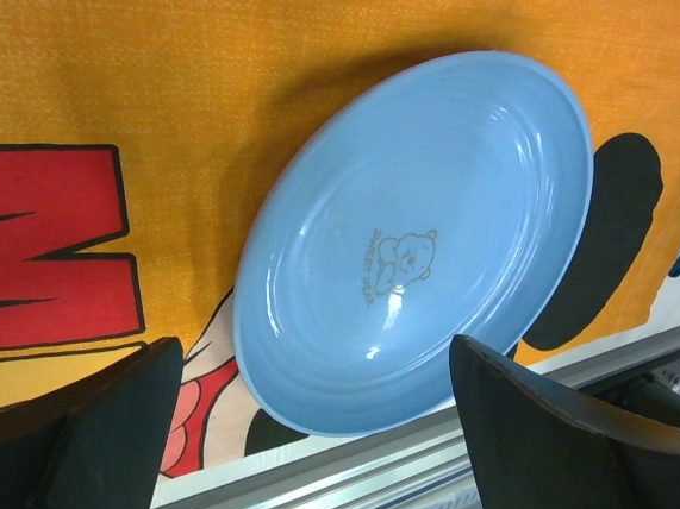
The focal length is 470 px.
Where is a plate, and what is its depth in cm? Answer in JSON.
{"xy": [422, 222], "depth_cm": 23.0}
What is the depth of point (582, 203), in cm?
24.3
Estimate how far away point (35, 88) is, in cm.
13.4
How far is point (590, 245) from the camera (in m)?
0.314
